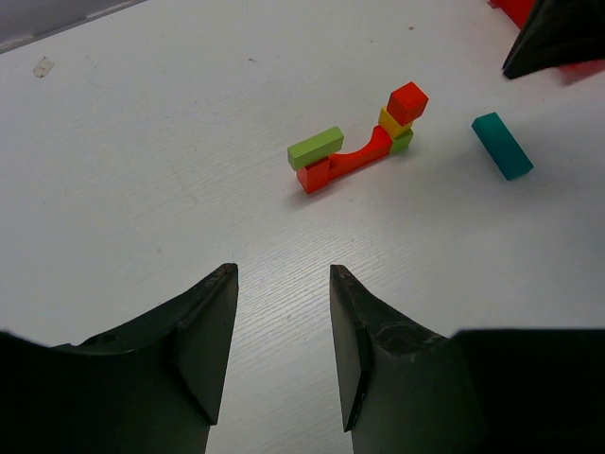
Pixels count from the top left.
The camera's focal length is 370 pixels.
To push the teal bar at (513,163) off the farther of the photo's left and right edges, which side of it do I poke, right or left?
Right.
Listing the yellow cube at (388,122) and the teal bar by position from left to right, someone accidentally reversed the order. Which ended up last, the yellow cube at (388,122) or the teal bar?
The yellow cube.
